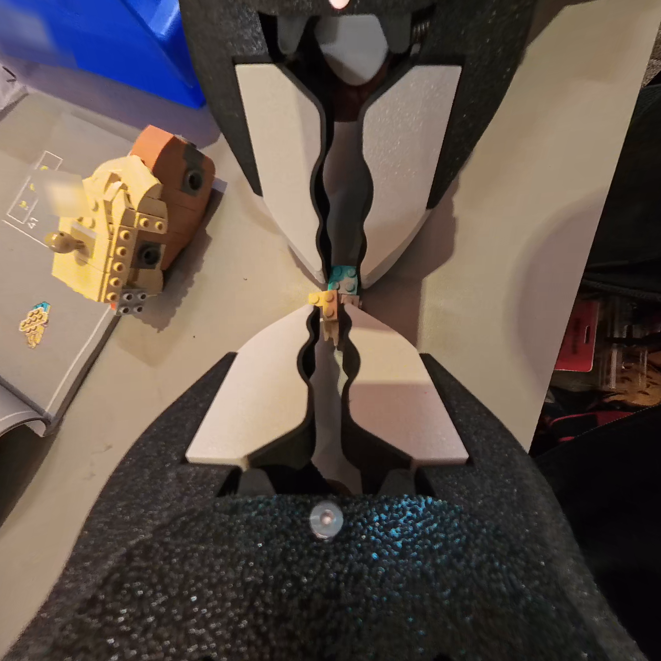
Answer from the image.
In the real scene, the surface at column 512, row 400 and the open instruction booklet at column 53, row 339 are separated by 0.283 m, point to point.
Taking depth into account, the grey table at column 232, row 268 and the small tan brick assembly at column 328, row 304 are 0.074 m apart.
The open instruction booklet at column 53, row 339 sits 0.184 m from the camera.
Of the surface at column 77, row 151 and the teal plate at column 344, row 279, nearest the camera position is the teal plate at column 344, row 279.
The surface at column 580, row 199 lies at roughly 0.152 m from the camera.
The actual distance between the teal plate at column 344, row 279 and the blue bin at column 107, row 46 is close to 0.200 m.
Looking at the small tan brick assembly at column 328, row 304 and the grey table at column 232, row 268, the camera sits closer to the small tan brick assembly.
From where the picture was taken, the blue bin at column 107, row 46 is about 0.166 m away.
